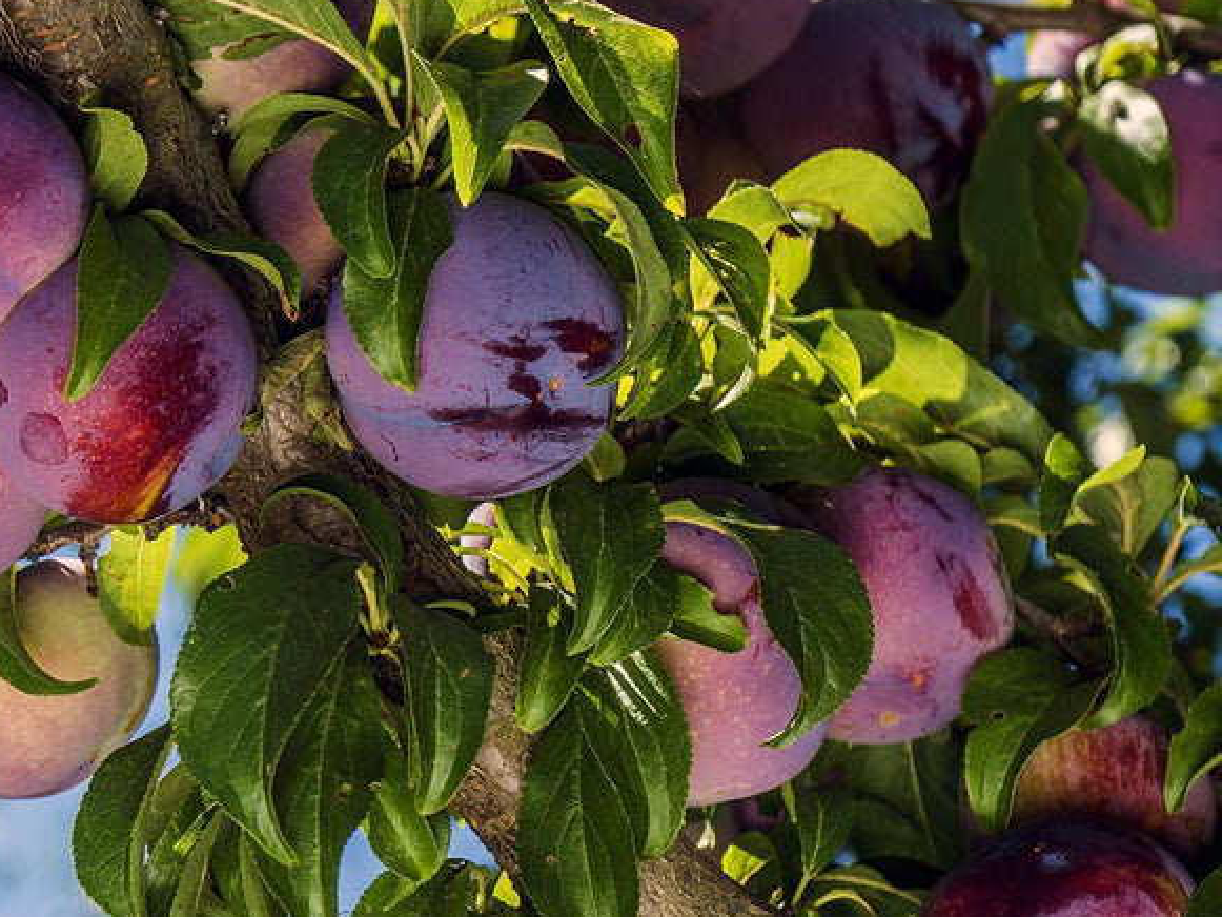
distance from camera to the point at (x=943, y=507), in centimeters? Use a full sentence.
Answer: From the viewpoint of this photo, the point at (x=943, y=507) is 61.0 cm away.
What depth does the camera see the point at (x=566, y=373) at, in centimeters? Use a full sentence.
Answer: The range from the camera to the point at (x=566, y=373) is 50.7 cm.
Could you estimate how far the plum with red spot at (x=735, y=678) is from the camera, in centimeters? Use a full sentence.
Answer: Measured from the camera, the plum with red spot at (x=735, y=678) is 55.8 cm away.
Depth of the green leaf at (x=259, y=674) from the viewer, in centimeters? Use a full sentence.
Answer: From the lens, the green leaf at (x=259, y=674) is about 49.7 cm away.
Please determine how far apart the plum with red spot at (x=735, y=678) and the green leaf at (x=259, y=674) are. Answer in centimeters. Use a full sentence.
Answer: The actual distance between the plum with red spot at (x=735, y=678) and the green leaf at (x=259, y=674) is close to 10.5 cm.
